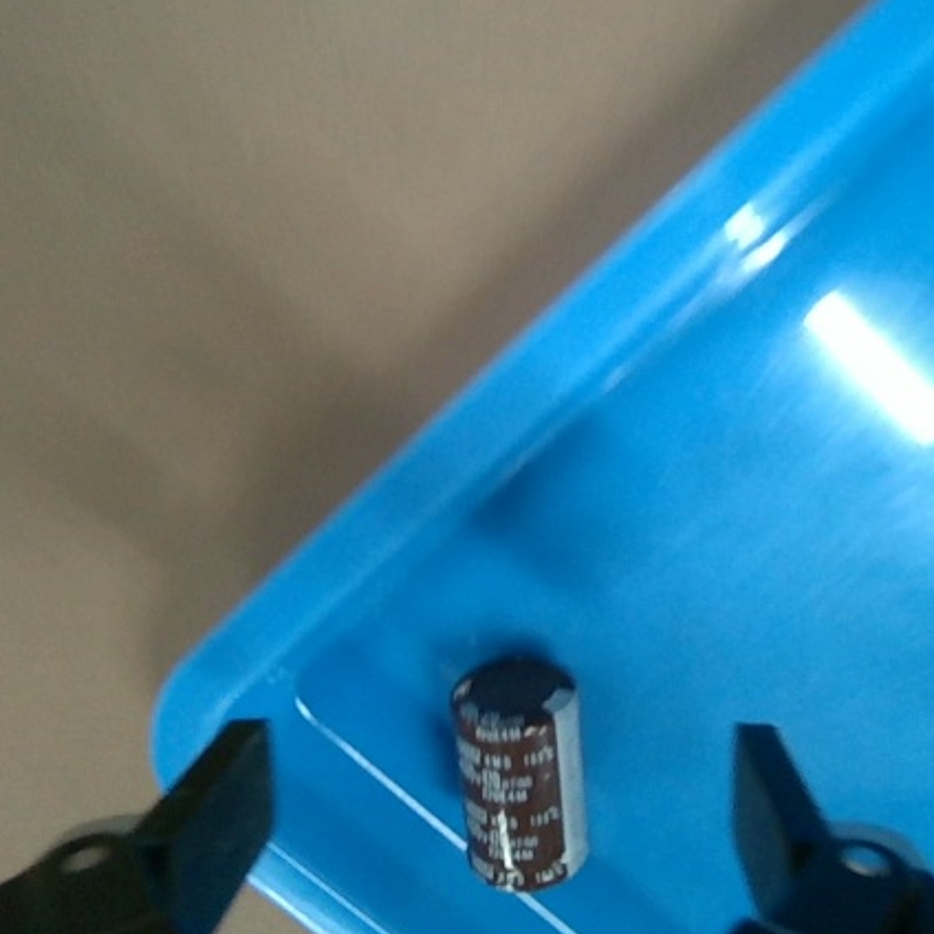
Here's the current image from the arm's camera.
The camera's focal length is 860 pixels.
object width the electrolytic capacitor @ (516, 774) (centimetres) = 2.9
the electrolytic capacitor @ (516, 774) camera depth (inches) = 7.7
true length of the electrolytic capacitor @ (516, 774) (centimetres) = 5.7
